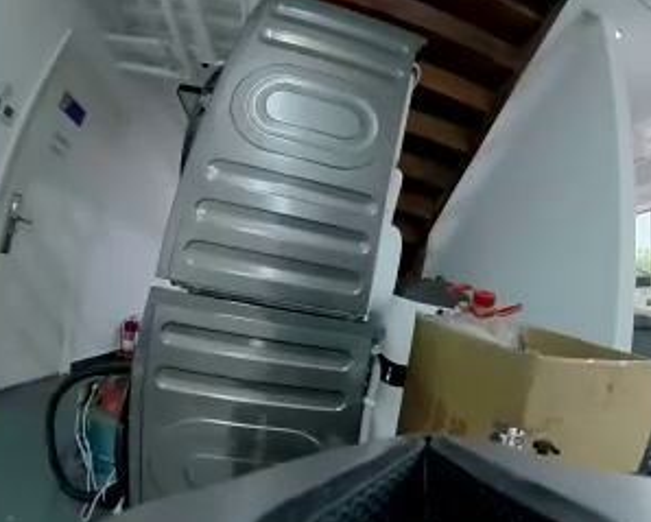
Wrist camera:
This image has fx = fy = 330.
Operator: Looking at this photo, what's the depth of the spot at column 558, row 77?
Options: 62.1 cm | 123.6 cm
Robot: 123.6 cm
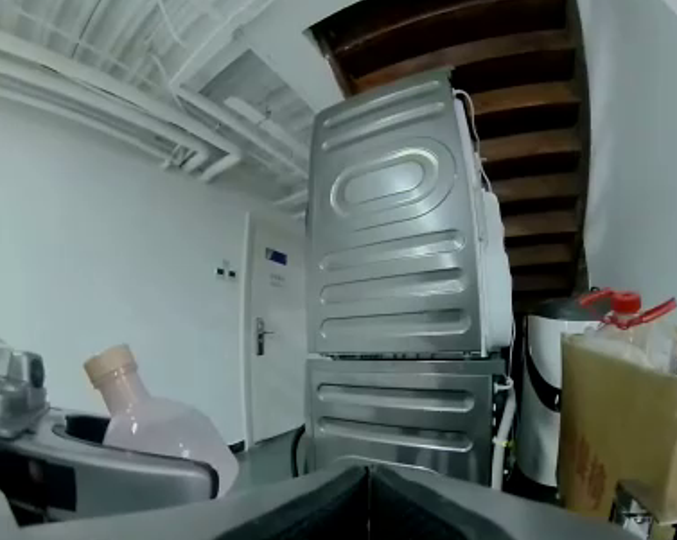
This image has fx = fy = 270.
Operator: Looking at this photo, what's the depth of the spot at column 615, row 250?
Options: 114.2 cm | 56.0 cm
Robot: 114.2 cm
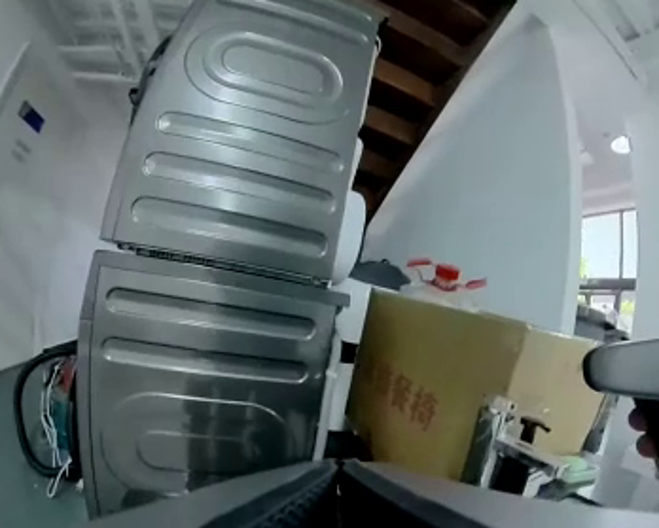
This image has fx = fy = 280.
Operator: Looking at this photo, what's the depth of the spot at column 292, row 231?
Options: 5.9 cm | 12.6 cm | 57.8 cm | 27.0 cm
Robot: 57.8 cm
